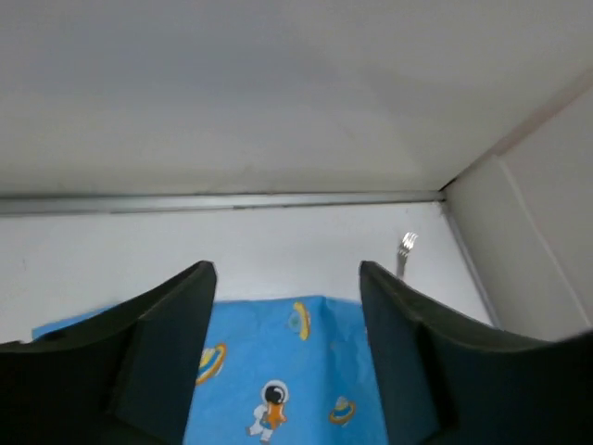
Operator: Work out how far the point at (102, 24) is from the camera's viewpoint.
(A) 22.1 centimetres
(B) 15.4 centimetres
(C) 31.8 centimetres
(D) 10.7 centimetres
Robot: C
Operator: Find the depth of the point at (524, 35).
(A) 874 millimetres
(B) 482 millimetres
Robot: B
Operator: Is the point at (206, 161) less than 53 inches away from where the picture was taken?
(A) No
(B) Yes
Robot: B
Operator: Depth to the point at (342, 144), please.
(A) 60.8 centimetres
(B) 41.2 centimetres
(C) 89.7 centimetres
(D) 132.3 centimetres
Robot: A
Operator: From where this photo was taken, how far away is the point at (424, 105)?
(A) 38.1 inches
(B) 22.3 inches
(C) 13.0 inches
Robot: B
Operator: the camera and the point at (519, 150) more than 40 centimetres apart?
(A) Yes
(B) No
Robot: A
